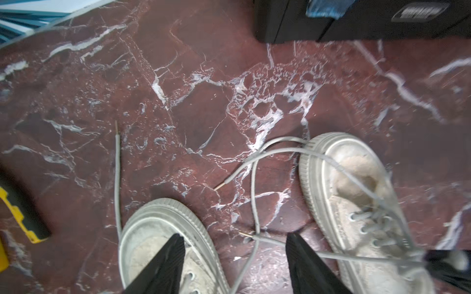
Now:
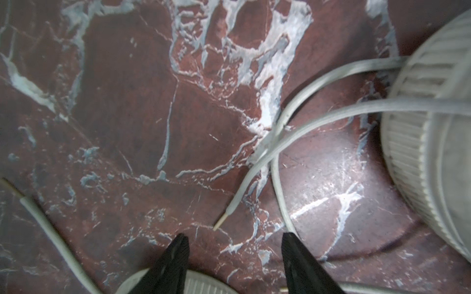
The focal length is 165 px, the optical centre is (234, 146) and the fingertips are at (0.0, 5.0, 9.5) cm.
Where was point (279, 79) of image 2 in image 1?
[266, 132]
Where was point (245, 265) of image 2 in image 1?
[221, 220]
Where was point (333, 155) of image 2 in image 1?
[280, 171]
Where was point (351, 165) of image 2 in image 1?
[287, 179]
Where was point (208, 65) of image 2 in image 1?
[241, 115]
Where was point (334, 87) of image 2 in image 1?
[285, 142]
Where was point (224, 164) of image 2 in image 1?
[232, 158]
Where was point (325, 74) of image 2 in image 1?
[283, 137]
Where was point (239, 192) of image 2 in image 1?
[234, 174]
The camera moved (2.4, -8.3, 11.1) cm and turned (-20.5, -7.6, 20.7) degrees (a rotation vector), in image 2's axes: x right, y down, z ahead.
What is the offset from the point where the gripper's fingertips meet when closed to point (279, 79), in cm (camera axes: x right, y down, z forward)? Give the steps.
Same point in image 1: (266, 132)
Lens distortion: small
With the camera's turn undone = (266, 132) rotated by (20.5, 7.6, -20.7) degrees = (274, 50)
Disparity in y = 50 - 79 = -29 px
Pixels from centre = 50 - 146 = -96 px
Depth = (focal length * move down - pixels from centre * move ahead) / disparity = (165 * (-8.3) - (-96) * 11.1) / (-29) = (-1369.5 - (-1065.6)) / (-29) = -303.9 / (-29) = 10.5 cm
Right of the camera: about 2.9 cm
Down from the camera: about -4.0 cm
Offset = (right, down, depth) - fingertips = (2.9, -4.0, 10.5) - (0.0, 5.0, 9.5) = (2.9, -9.0, 1.0) cm
Between the fingers? no
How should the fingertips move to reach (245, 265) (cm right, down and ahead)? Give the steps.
Same point in image 1: (221, 220)
Lens distortion: small
With the camera's turn undone = (221, 220) rotated by (20.5, 7.6, -20.7) degrees = (258, 154)
Disparity in y = 154 - 265 = -111 px
Pixels from centre = 154 - 146 = 8 px
Depth = (focal length * move down - pixels from centre * move ahead) / disparity = (165 * (-8.3) - 8 * 11.1) / (-111) = (-1369.5 - 88.8) / (-111) = -1458.3 / (-111) = 13.1 cm
Right of the camera: about 0.8 cm
Down from the camera: about 8.8 cm
Offset = (right, down, depth) - fingertips = (0.8, 8.8, 13.1) - (0.0, 5.0, 9.5) = (0.8, 3.8, 3.6) cm
Between the fingers? no
